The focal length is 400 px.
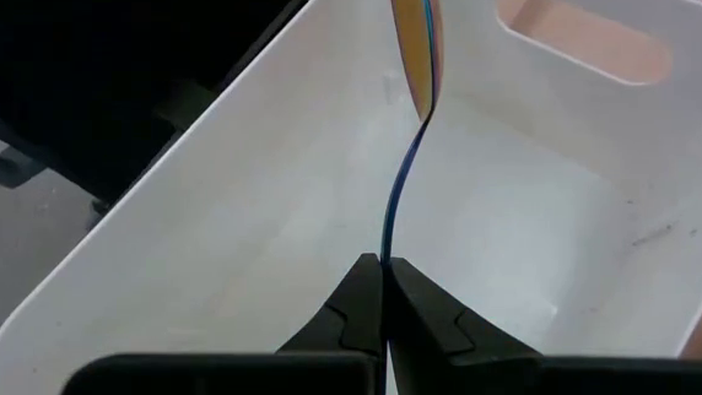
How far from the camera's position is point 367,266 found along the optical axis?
96mm

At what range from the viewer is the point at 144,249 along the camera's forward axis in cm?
11.5

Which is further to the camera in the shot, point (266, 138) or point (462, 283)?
point (462, 283)

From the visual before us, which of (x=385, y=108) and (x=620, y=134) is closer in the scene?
(x=620, y=134)

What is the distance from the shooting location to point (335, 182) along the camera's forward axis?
0.601 feet

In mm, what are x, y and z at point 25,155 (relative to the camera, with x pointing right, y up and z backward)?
(-537, 70, -646)

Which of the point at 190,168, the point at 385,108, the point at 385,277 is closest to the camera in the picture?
the point at 385,277

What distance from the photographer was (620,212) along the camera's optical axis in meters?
0.161

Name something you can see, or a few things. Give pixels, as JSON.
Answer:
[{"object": "spoon", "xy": [410, 57]}]

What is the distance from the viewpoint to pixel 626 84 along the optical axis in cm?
12.8

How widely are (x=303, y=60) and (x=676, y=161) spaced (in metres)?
0.129

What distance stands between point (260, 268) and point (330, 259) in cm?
3.1

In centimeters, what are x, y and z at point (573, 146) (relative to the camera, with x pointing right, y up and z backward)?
(9.1, 2.1, -16.4)

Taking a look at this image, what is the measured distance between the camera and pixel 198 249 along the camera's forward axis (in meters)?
0.136

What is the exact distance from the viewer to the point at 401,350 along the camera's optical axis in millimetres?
83

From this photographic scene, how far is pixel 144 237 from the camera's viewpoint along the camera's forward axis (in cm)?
11.3

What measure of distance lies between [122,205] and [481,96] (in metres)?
0.142

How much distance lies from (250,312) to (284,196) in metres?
0.050
